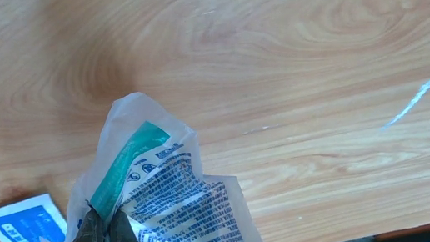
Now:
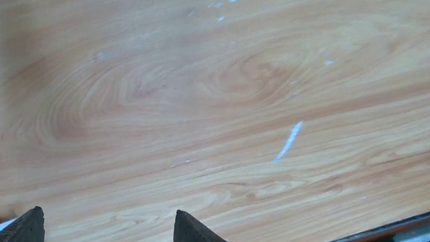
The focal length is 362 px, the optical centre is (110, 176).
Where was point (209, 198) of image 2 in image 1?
[286, 171]
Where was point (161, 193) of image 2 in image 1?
[225, 165]
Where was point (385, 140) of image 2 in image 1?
out of view
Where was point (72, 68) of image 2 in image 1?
[117, 3]
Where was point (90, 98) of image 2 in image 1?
[140, 45]
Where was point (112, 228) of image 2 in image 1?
hidden
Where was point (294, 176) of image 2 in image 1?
[407, 146]
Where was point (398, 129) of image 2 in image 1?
out of view
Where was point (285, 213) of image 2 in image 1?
[382, 190]
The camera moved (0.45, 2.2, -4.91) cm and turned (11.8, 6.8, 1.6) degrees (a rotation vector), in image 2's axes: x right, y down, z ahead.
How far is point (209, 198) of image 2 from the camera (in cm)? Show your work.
Match in image 1: (286, 171)
Lens distortion: small
Without the rotation = (286, 171) rotated by (-11.8, -6.8, -1.6) degrees = (239, 241)
Parallax in y = 241 - 198 = 43 px
Pixels from centre = 241 - 176 = 65 px
Depth = (focal length * move down - pixels from centre * move ahead) / parallax = (362 * 2.2 - 65 * (-4.91)) / 43 = (796.4 - (-319.15)) / 43 = 1115.55 / 43 = 25.9 cm
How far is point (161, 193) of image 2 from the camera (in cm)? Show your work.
Match in image 1: (225, 165)
Lens distortion: small
Without the rotation = (225, 165) rotated by (-11.8, -6.8, -1.6) degrees = (181, 237)
Parallax in y = 237 - 193 = 44 px
Pixels from centre = 237 - 176 = 61 px
Depth = (focal length * move down - pixels from centre * move ahead) / parallax = (362 * 2.2 - 61 * (-4.91)) / 44 = (796.4 - (-299.51)) / 44 = 1095.91 / 44 = 24.9 cm
